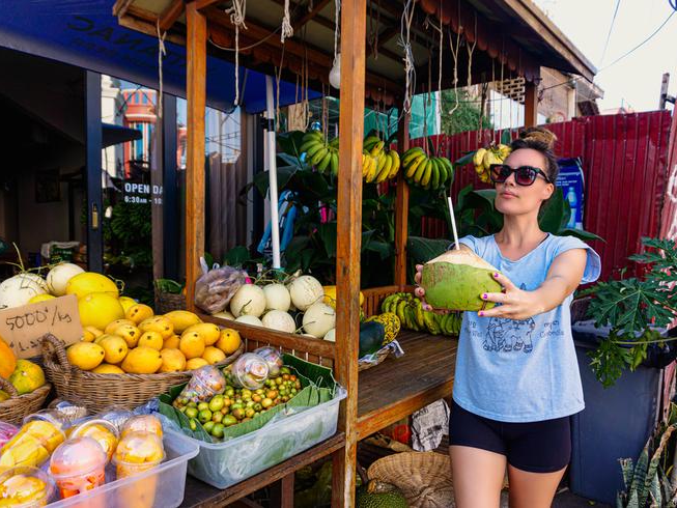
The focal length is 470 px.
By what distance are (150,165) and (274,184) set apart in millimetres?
2604

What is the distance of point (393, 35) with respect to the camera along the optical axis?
2.98m

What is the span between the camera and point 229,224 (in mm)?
5801

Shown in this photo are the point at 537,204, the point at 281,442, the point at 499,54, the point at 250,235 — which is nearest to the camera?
the point at 281,442

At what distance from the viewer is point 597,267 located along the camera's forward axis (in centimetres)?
161

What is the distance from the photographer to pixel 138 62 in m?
2.98

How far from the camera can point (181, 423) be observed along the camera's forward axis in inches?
55.5

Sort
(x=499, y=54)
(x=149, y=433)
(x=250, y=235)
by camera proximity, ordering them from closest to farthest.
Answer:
(x=149, y=433)
(x=499, y=54)
(x=250, y=235)

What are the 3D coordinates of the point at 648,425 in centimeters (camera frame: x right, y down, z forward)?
(185, 103, 278)

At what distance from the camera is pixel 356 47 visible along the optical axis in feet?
5.60

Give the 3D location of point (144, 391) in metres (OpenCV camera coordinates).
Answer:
(-0.66, 0.47, 1.62)

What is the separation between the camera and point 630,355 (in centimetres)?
245

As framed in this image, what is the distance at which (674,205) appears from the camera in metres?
3.70

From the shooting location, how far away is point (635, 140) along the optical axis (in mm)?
4800

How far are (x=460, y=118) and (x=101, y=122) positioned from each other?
28.8 feet

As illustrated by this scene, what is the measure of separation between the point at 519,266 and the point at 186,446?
124cm

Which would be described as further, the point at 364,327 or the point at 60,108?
the point at 60,108

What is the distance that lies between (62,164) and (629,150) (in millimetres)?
7408

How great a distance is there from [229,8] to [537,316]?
6.36 ft

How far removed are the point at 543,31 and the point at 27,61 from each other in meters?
5.28

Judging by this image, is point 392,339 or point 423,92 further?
point 423,92

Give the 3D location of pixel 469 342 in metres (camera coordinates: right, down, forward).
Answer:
(0.49, 0.34, 1.77)
